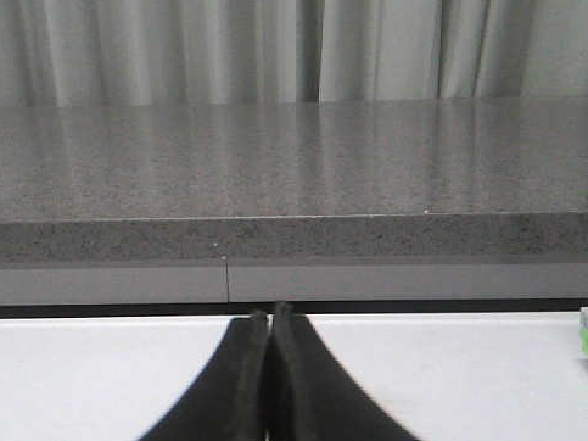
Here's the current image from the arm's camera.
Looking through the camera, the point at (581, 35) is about 110.3 centimetres away.
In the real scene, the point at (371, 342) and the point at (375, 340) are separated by 0.6 centimetres, point to point.
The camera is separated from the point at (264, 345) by 10.4 centimetres.
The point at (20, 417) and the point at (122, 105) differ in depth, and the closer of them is the point at (20, 417).
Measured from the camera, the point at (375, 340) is 51.0 centimetres away.
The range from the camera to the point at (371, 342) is 50.6 centimetres.
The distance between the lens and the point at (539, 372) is 46.5 centimetres.
